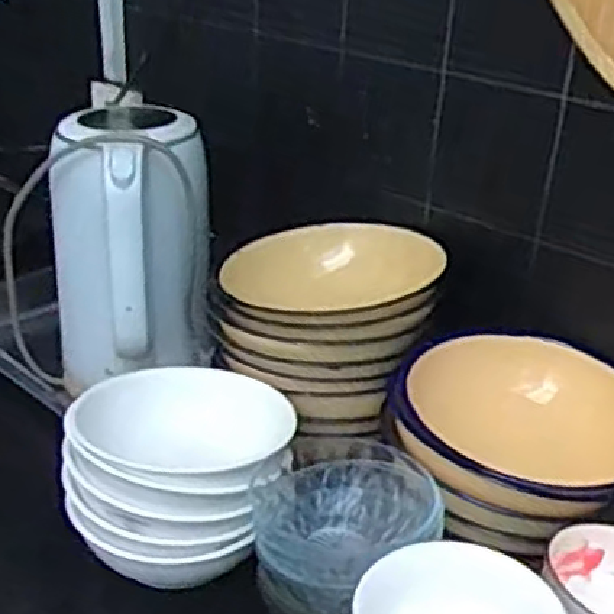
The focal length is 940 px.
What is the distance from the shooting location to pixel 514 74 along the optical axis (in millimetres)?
752

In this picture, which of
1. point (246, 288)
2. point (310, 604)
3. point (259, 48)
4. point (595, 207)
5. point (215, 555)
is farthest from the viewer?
point (259, 48)

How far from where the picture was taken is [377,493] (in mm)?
649

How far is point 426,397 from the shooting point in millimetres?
690

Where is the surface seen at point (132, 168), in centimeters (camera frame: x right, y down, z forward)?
(-14.2, -11.2, 76.3)

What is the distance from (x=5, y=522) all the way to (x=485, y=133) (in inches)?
33.93

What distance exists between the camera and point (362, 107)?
2.811 ft

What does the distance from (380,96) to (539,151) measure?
0.525 feet

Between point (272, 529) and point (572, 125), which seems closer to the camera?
point (272, 529)

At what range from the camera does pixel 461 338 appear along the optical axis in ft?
2.45

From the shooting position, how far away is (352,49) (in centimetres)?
84.8

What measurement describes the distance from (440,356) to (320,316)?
100 mm

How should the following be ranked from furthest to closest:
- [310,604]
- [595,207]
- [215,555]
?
1. [595,207]
2. [215,555]
3. [310,604]

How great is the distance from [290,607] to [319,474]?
109 millimetres

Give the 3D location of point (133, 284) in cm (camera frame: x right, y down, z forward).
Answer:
(-14.8, -1.9, 79.7)

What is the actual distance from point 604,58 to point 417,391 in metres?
0.27

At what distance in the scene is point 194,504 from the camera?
0.63 metres

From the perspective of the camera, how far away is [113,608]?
1.39m

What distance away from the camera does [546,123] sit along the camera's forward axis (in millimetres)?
745

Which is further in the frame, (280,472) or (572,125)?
(572,125)

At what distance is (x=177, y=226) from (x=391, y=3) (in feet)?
0.85

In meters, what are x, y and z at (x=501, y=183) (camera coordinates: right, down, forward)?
(0.156, -0.099, 0.777)

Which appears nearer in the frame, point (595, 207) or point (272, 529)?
point (272, 529)
